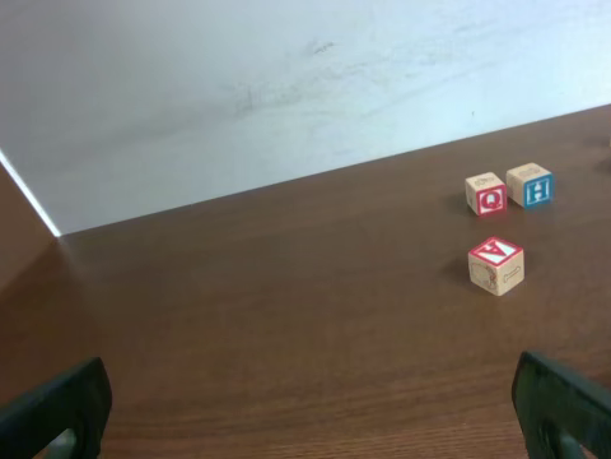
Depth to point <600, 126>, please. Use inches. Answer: 19.9
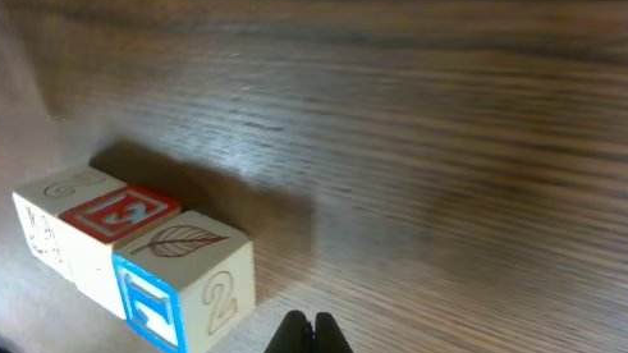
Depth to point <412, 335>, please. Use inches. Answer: 4.3
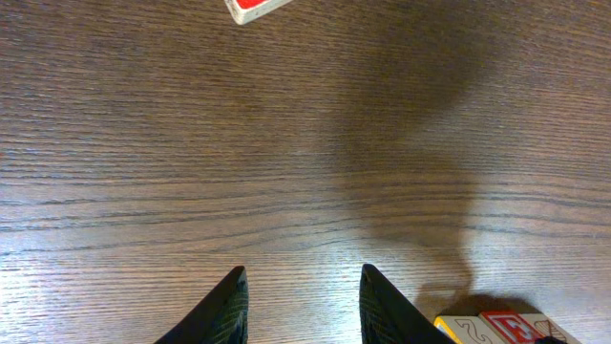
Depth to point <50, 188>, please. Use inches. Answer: 4.6
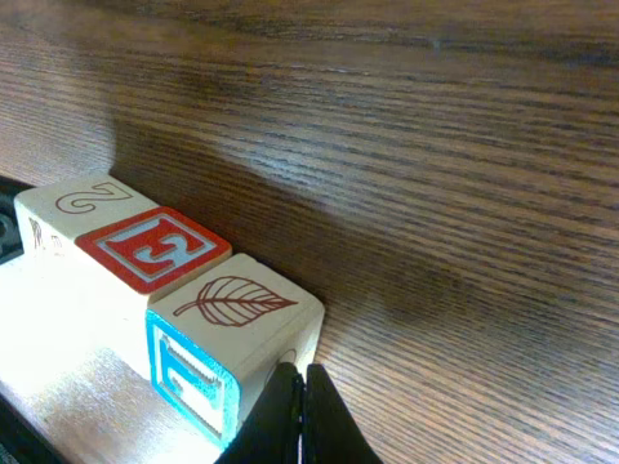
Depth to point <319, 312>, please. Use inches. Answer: 4.0
